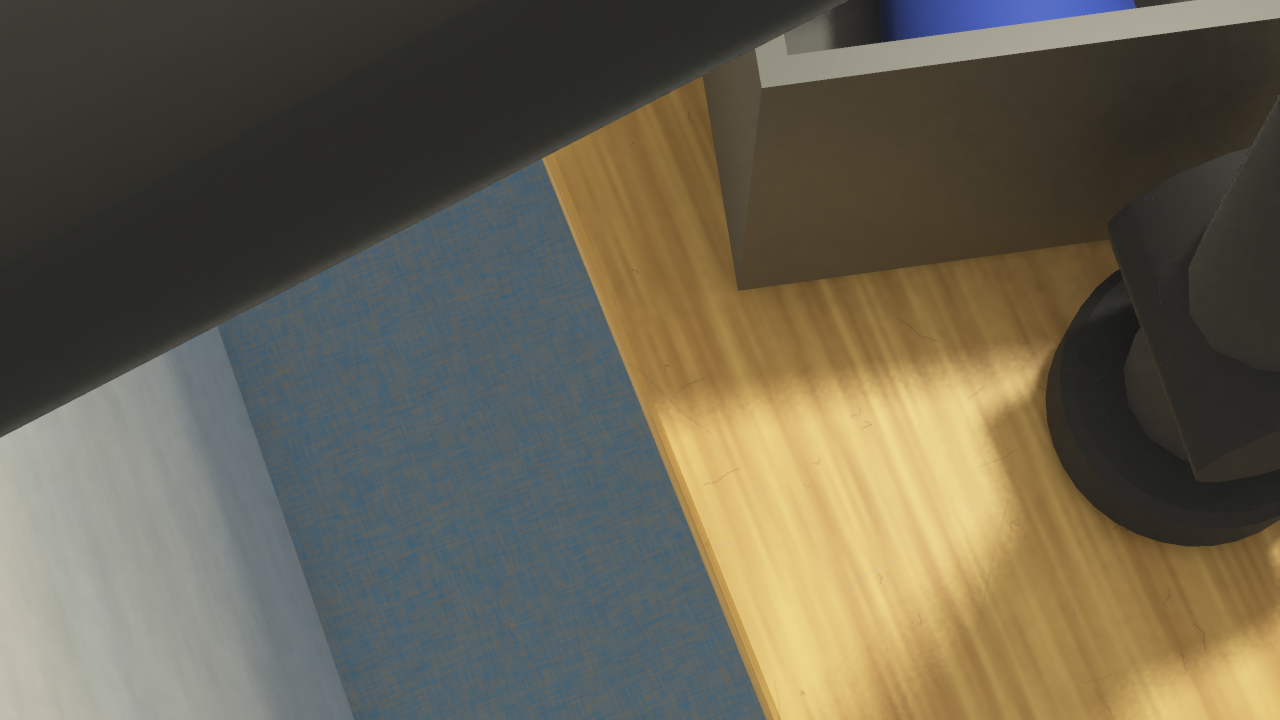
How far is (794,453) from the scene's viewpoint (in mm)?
736

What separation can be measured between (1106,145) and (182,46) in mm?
441

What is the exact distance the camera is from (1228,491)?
0.694 metres

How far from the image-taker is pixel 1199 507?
69.3 centimetres

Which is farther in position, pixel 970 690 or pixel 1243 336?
pixel 970 690

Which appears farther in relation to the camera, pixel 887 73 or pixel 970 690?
pixel 970 690

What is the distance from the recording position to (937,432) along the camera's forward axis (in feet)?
2.421

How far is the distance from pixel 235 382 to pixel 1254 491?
1.110 metres

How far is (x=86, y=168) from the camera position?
28.0 cm

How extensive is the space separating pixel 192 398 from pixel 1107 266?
713 millimetres

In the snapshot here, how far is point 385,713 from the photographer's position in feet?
5.348

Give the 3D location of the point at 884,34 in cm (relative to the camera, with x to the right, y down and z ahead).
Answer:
(7.9, -10.5, 72.1)

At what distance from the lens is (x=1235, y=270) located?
0.563 m

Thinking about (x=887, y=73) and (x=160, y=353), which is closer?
(x=160, y=353)

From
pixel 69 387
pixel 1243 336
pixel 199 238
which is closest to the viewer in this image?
pixel 199 238

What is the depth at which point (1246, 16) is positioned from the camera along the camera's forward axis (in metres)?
0.592

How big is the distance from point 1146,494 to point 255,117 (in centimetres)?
47.4

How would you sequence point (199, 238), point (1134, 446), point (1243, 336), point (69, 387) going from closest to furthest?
point (199, 238)
point (69, 387)
point (1243, 336)
point (1134, 446)

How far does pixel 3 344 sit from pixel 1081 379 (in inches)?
18.31

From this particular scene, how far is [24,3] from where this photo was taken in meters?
0.288

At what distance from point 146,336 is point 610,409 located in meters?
1.394

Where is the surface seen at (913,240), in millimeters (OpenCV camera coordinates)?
(89, -39, 726)

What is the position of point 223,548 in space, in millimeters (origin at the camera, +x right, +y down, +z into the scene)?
(-223, 101, 1196)
